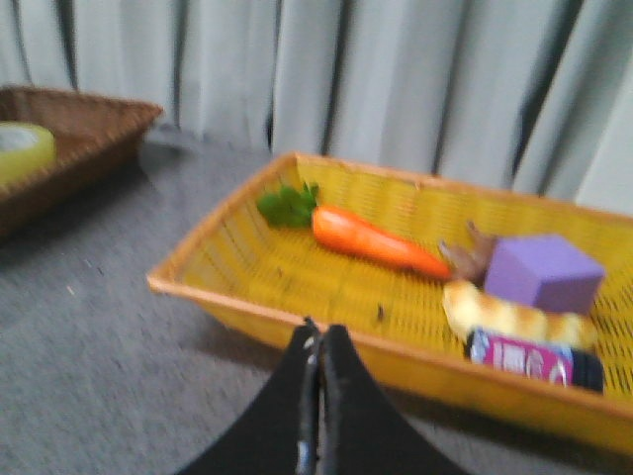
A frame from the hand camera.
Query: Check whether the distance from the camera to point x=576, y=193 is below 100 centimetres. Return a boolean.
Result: true
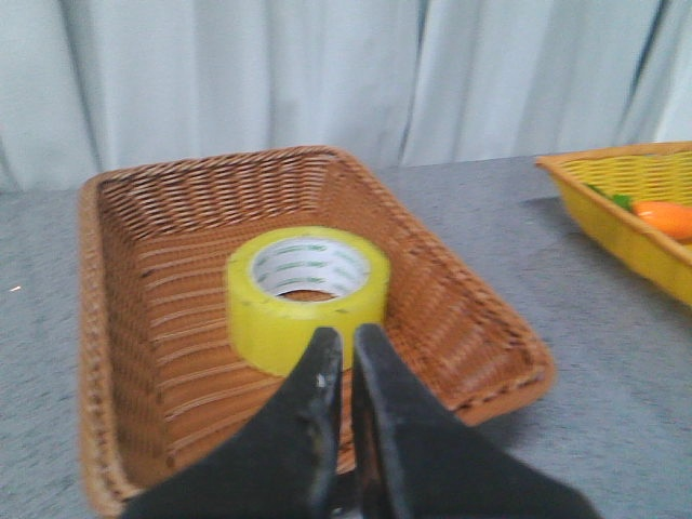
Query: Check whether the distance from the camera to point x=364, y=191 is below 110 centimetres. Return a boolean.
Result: true
